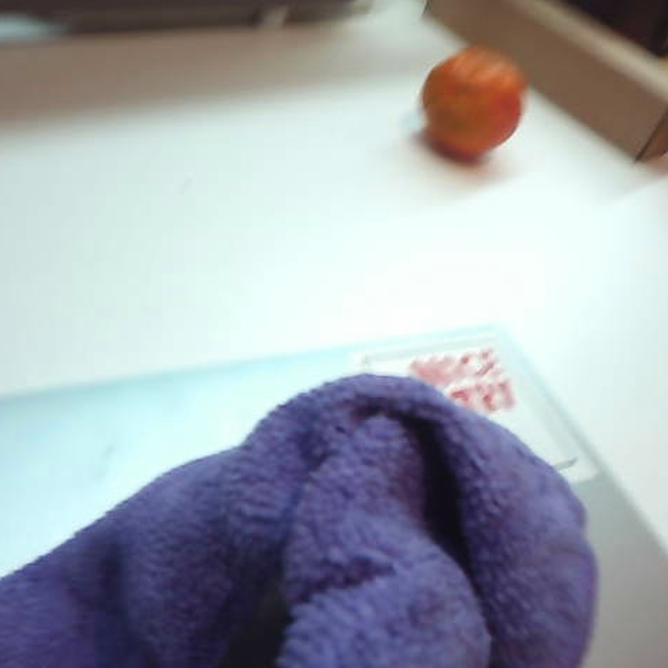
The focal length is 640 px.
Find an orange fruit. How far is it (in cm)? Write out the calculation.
Pixel: (472, 93)
Edge pixels: (426, 129), (521, 73)
Size in the image = sqrt((521 - 426)^2 + (129 - 73)^2) = 110 px
Real size: about 8.1 cm
Distance = focal length * real size / size in the image = 640 * 8.1 / 110 = 47.1 cm
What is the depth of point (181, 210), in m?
0.371
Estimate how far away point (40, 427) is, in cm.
23.1
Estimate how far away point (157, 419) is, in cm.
24.7
